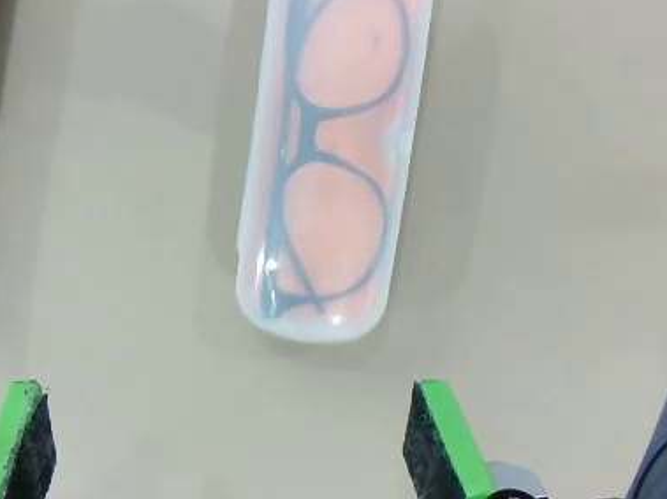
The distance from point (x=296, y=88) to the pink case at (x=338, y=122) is 22 millimetres.
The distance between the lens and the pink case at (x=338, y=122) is 258 millimetres.
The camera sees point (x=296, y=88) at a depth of 254 millimetres.
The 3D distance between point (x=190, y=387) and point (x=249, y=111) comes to 126 millimetres.
